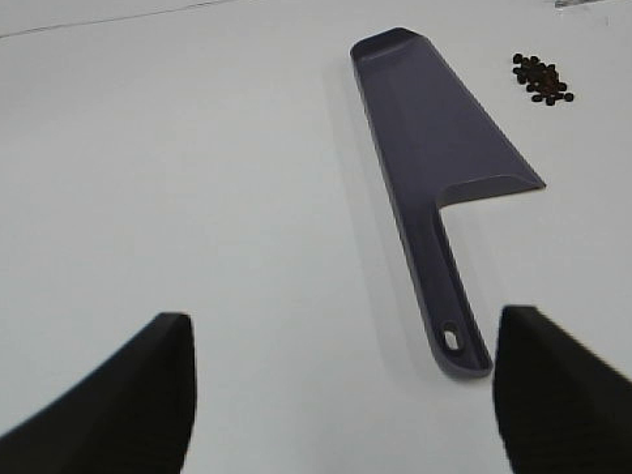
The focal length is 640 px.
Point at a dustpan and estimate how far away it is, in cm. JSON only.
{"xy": [442, 150], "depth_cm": 49.6}
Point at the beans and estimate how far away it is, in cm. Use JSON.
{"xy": [542, 81], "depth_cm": 54.7}
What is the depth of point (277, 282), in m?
0.430
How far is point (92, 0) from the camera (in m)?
0.686
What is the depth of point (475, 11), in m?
0.627
